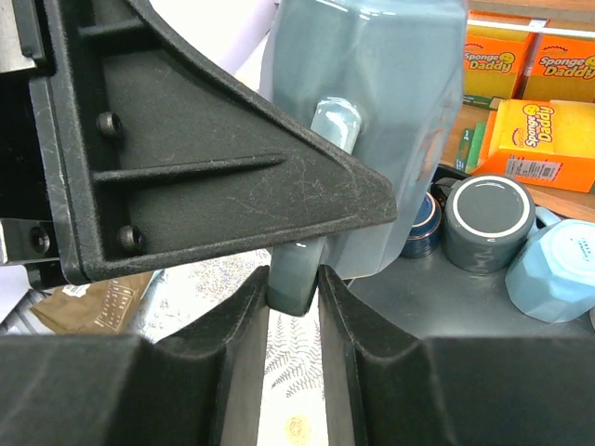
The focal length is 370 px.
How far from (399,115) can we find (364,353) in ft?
0.250

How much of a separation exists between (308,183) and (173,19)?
66.8 centimetres

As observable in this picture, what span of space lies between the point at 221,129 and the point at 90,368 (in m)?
0.077

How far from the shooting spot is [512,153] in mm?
401

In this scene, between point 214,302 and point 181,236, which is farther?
point 214,302

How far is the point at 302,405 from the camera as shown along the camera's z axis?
0.431 m

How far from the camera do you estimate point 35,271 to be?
0.282 feet

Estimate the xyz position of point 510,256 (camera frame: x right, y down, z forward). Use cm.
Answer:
(22.6, 3.2, 38.5)

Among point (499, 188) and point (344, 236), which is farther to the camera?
point (499, 188)

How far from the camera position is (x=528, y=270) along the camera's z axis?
339 mm

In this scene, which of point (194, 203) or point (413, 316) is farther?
point (413, 316)

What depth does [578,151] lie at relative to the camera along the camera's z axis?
372mm

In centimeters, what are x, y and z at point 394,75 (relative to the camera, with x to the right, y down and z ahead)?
(2.8, -4.4, 10.6)

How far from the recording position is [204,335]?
0.261 ft

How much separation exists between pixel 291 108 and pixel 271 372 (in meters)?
0.408

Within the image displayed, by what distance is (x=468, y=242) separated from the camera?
373 millimetres

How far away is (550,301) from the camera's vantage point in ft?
1.108
